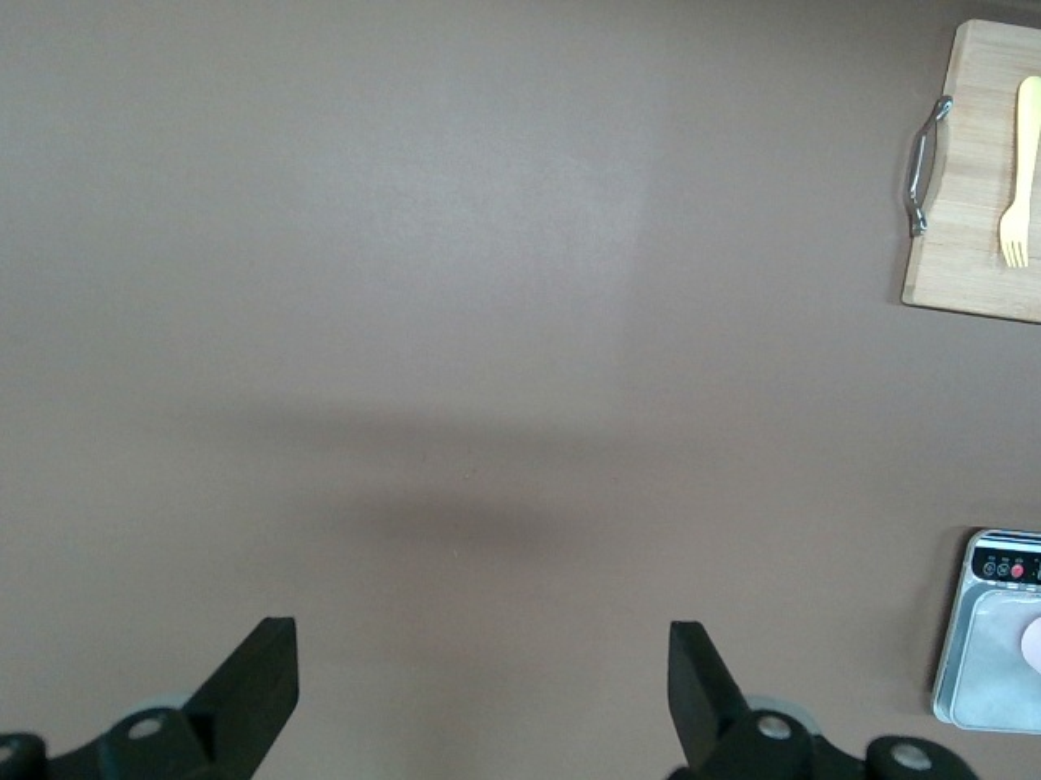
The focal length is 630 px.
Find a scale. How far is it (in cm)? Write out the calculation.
Location: (988, 675)
Edge pixels: (987, 530), (987, 730)
Size in the image = 730 - 530 = 200 px
True size ≈ 19.7 cm
Depth = focal length · true size / size in the image = 630 · 19.7 / 200 = 62.1 cm
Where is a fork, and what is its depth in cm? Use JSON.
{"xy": [1014, 226], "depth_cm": 55.3}
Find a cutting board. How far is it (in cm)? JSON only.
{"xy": [960, 272], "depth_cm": 56.2}
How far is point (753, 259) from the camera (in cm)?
55.2
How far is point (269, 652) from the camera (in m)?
0.13
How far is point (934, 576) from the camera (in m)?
0.62
